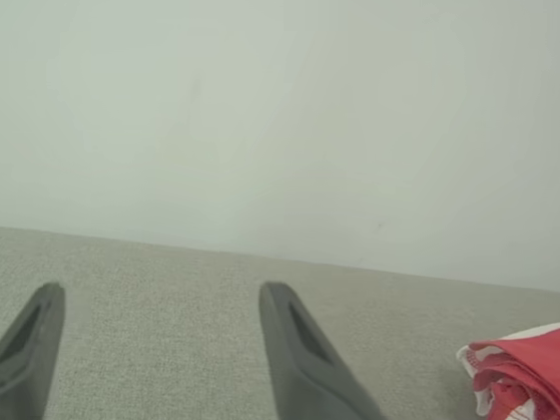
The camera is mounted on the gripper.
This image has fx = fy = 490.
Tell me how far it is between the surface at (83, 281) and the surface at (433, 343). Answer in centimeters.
26.7cm.
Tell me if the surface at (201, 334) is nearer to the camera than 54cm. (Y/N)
Y.
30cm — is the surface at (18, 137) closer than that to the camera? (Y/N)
N.
